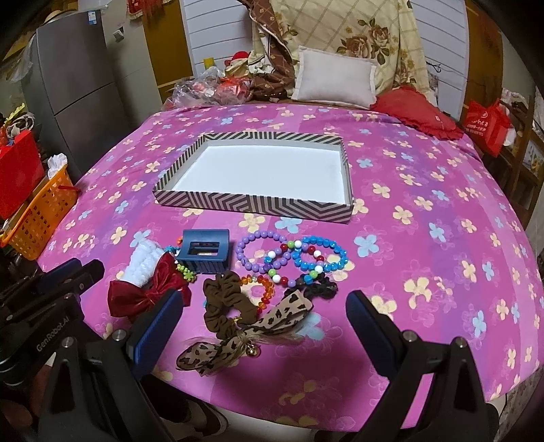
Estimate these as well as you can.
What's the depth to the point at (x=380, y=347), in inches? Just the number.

2.7

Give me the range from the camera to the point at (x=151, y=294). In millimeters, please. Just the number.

217

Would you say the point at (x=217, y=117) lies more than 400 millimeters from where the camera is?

yes

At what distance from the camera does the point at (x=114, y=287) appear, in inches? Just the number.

7.5

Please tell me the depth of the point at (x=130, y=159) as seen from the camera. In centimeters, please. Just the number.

54.4

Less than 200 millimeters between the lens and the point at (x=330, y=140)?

no

